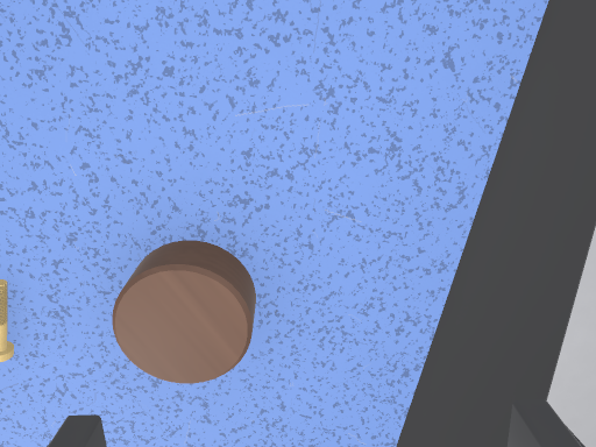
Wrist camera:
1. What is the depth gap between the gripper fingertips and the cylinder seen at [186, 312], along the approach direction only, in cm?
5.6 cm forward.
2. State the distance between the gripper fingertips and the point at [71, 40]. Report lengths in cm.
Close to 13.5 cm.
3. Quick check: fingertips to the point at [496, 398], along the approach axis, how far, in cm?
Close to 8.5 cm.
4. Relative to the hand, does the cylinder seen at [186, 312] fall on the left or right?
The cylinder seen at [186, 312]? left.
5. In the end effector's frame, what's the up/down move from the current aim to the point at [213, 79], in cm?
Move 7.4 cm up.
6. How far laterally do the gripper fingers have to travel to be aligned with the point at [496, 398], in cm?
It's 8.4 cm to the right.
